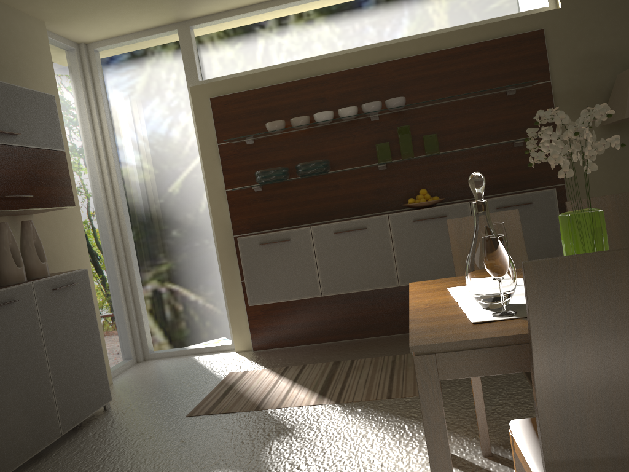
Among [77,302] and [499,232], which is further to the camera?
[77,302]

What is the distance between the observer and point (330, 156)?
4582mm

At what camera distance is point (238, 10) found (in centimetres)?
475

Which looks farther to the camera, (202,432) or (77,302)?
(77,302)

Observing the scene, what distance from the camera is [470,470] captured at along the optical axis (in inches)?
89.9

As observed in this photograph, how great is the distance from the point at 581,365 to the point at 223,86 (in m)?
4.12

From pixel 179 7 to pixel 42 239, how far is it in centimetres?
218

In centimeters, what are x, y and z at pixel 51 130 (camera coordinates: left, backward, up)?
(178, -369, 71)

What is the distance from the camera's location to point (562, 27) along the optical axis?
13.9 feet

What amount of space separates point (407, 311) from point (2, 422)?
9.80ft

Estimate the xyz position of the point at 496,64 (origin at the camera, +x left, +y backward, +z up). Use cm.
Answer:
(-144, -430, 135)

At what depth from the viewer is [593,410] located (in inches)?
47.0

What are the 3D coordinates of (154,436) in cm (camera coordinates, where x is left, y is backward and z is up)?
(95, -323, -119)

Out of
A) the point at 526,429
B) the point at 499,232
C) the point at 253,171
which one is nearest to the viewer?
the point at 526,429

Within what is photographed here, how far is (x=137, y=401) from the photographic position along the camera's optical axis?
397 centimetres

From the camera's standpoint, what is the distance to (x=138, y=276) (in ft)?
16.9

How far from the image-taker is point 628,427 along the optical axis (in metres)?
1.19

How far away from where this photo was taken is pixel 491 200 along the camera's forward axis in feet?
13.3

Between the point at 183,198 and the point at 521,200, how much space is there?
2.90 meters

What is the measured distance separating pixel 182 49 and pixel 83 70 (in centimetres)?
96

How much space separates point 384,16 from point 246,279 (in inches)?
97.3

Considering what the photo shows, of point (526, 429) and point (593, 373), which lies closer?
point (593, 373)

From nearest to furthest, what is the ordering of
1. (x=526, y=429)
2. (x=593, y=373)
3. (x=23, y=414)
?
(x=593, y=373)
(x=526, y=429)
(x=23, y=414)
